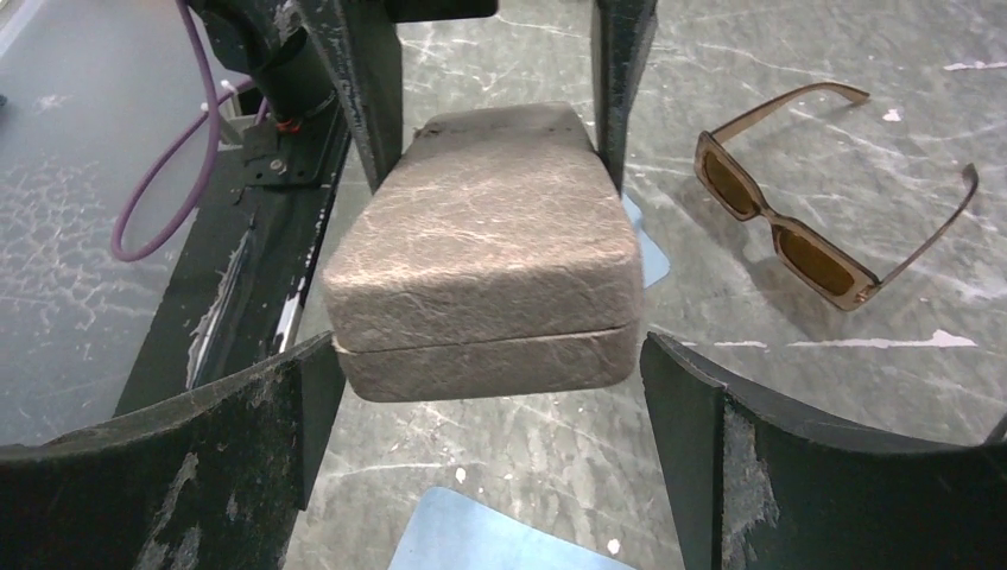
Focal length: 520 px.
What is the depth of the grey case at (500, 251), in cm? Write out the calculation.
True size ≈ 6.2 cm
Edge pixels: (324, 268), (635, 239)
Size in pixels = sqrt((635 - 324)^2 + (268 - 239)^2) = 312 px
Depth = focal length * true size / size in pixels = 520 * 6.2 / 312 = 10.3 cm
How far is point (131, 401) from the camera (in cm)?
36.4
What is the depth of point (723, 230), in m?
0.356
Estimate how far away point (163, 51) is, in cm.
57.5
